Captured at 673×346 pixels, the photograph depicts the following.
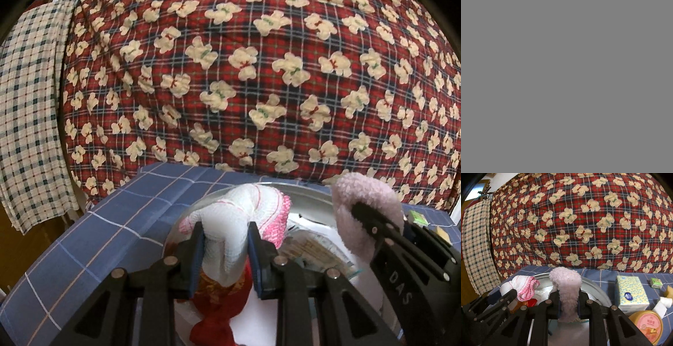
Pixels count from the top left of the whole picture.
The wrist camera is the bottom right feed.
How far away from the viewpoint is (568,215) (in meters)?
0.293

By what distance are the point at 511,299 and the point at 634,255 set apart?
47.3 centimetres

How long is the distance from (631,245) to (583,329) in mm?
367

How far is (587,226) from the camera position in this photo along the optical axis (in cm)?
29.7

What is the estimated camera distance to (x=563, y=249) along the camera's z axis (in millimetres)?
376

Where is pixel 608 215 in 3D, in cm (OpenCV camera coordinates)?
(15.9, -19.5, 25.0)

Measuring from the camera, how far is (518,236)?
41.5 cm

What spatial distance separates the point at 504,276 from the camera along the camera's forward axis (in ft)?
2.058

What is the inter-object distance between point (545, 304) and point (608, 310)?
0.209ft

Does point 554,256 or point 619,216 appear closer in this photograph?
point 619,216

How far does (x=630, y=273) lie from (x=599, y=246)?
0.220 metres

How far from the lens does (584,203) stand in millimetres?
255

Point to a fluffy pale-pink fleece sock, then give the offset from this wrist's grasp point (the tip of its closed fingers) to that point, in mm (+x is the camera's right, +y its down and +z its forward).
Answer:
(567, 283), offset (-2, -15, -39)

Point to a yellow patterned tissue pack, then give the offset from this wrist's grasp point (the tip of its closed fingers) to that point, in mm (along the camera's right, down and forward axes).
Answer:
(632, 292), offset (165, 36, 24)

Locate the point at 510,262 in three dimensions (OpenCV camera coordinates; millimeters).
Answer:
(-488, -17, 573)

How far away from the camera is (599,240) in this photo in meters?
0.313

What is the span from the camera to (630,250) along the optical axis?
0.951 ft

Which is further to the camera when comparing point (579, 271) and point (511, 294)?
point (579, 271)
